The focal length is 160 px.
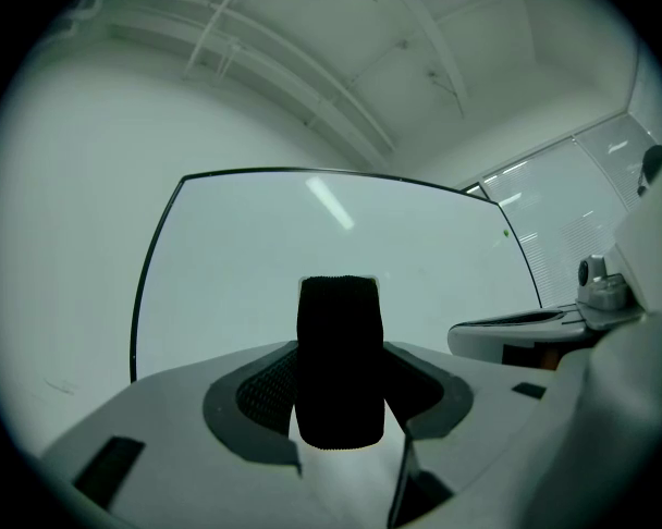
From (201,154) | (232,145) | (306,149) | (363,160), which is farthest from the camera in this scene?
(363,160)

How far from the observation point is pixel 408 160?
1996 mm

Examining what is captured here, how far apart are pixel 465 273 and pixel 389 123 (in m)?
2.64

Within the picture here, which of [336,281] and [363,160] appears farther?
[363,160]

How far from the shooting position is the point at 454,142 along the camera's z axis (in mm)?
1485

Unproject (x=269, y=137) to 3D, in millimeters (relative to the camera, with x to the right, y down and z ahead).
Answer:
(-564, -1142, 1217)

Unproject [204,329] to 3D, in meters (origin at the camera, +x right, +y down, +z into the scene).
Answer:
(-0.205, 0.105, 0.219)

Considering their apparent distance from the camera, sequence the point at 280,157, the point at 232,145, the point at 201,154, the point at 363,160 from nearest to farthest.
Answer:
the point at 201,154 → the point at 232,145 → the point at 280,157 → the point at 363,160

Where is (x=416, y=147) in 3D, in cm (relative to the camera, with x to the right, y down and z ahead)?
(121.6, -169.0, 188.8)

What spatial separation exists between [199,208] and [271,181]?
0.589ft

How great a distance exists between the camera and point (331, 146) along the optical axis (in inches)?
82.17

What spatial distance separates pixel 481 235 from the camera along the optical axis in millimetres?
400

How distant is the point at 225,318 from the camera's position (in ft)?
0.76

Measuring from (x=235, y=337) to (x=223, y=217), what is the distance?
0.24 metres

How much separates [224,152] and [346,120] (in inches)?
61.09

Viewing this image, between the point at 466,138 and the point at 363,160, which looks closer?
the point at 466,138

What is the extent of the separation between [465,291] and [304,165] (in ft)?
5.47

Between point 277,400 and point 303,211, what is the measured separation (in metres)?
0.33

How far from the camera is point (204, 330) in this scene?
0.717 feet

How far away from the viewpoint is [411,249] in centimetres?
33.4

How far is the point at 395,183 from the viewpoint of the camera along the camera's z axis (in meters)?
0.42

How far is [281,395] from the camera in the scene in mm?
65
